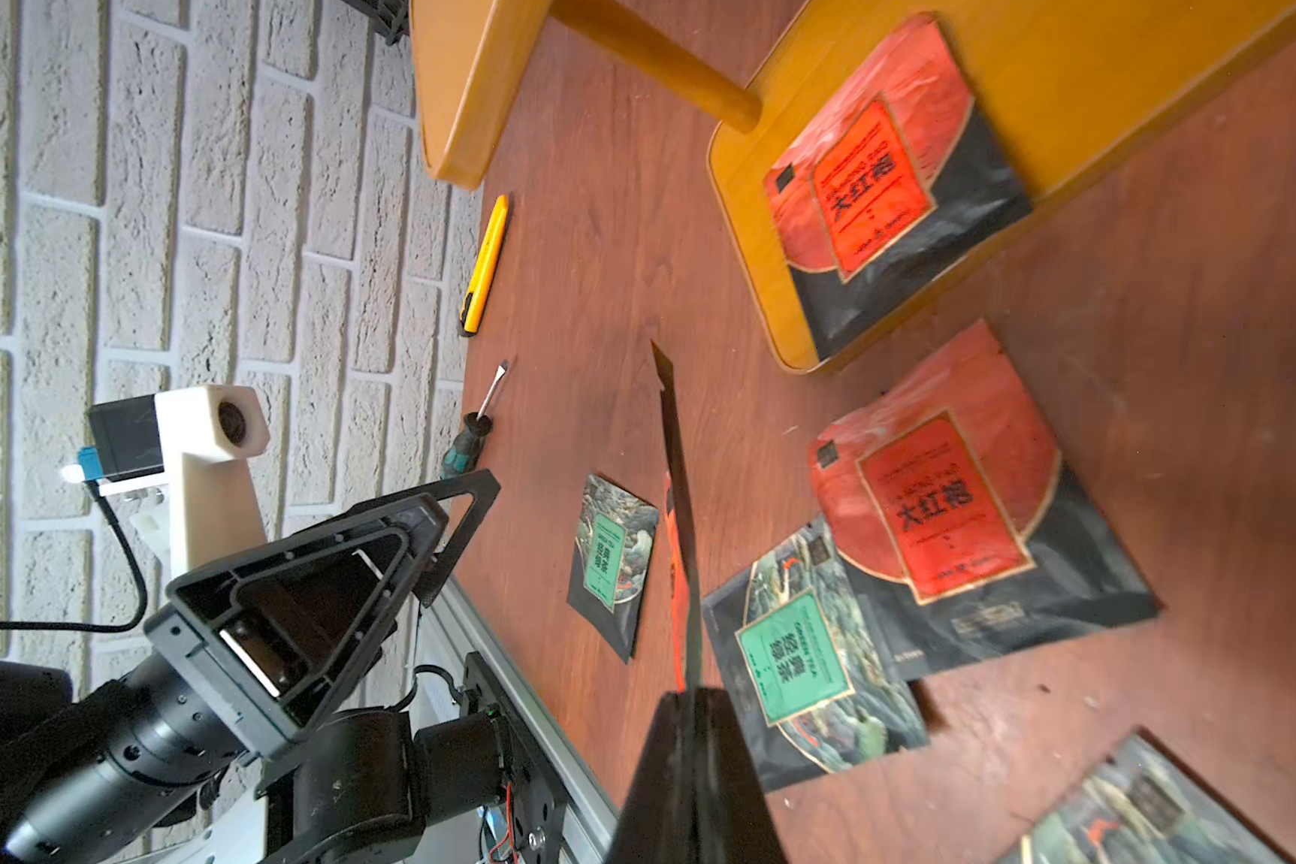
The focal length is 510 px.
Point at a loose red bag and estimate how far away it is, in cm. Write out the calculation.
Position in the image: (954, 509)
Endpoints: (858, 596), (1069, 467)
Span in pixels = √((1069 − 858)² + (596 − 467)²) = 247 px
Real span ≈ 7.9 cm
Depth = focal length × real span / span in pixels = 510 × 7.9 / 247 = 16.3 cm
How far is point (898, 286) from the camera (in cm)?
16.8
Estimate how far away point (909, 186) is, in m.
0.166
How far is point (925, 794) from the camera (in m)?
0.168
